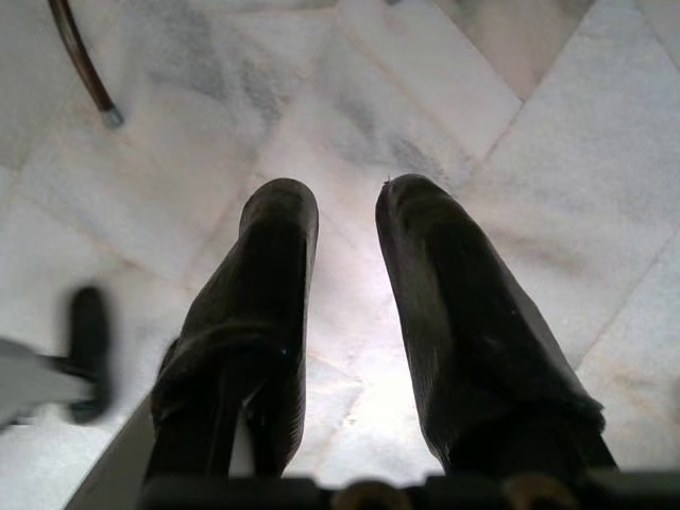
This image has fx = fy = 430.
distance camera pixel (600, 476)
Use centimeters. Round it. 6 centimeters.
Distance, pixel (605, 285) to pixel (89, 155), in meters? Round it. 0.79 meters.
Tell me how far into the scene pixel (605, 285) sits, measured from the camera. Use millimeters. 665 millimeters.
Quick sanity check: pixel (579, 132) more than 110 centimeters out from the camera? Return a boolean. False
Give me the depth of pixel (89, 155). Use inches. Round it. 23 inches.
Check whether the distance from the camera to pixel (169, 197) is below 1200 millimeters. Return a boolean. True
